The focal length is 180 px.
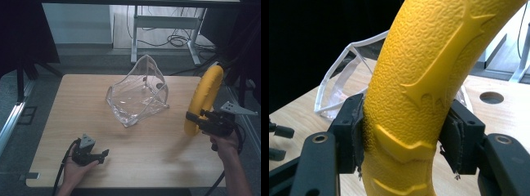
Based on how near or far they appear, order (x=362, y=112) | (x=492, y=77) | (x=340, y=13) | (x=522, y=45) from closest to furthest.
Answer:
1. (x=362, y=112)
2. (x=340, y=13)
3. (x=492, y=77)
4. (x=522, y=45)

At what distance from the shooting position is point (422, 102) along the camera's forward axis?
0.071 meters

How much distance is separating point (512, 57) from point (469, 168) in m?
2.015

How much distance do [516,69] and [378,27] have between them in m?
1.188

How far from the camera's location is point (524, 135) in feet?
1.119

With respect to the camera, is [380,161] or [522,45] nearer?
[380,161]

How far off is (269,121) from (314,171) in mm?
424

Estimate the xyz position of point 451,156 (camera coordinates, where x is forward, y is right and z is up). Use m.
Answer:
(0.083, 0.024, -0.027)

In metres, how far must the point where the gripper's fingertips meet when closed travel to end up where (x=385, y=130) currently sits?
0.038

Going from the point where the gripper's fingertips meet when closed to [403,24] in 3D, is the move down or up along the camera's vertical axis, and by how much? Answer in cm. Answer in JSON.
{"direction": "up", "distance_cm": 3.4}

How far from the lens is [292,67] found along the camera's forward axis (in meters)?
1.240

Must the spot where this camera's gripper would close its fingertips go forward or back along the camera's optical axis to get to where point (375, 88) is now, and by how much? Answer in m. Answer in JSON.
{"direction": "back", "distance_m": 0.036}

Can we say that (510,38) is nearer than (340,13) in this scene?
No

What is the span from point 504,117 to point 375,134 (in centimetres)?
38.1

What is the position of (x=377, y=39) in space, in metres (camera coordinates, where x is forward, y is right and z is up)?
(0.359, -0.044, 0.119)

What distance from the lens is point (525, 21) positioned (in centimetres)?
172.1

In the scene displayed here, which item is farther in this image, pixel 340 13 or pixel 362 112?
pixel 340 13

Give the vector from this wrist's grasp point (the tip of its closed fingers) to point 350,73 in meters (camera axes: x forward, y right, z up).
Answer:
(0.291, -0.112, 0.064)

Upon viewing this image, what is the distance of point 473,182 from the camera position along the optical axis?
28.3cm

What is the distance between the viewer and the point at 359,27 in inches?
60.25

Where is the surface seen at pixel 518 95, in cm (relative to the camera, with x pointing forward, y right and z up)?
(43.0, 27.5, 0.7)

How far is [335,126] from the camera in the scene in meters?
0.071

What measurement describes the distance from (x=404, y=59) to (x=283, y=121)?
56.4 centimetres

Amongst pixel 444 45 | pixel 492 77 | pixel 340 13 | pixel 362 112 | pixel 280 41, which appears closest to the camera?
pixel 444 45

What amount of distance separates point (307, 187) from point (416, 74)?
1.99 inches

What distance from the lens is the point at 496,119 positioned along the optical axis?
0.381 m

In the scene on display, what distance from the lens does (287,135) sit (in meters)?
0.387
